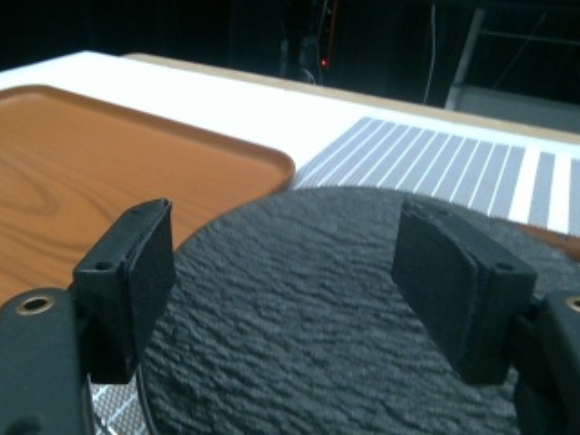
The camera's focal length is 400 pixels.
How far is point (367, 403) from where the picture was taken? In centimetres, please. A rough figure will do. 15
Compute the depth of point (218, 321) in camera coordinates. In centimetres, please. A rough figure will do. 17
For this image, determine the depth of point (173, 154). In centimetres, please. A rough figure will do. 33
Camera-to-point (497, 24) range? In centimetres, please. A rough figure will do. 148
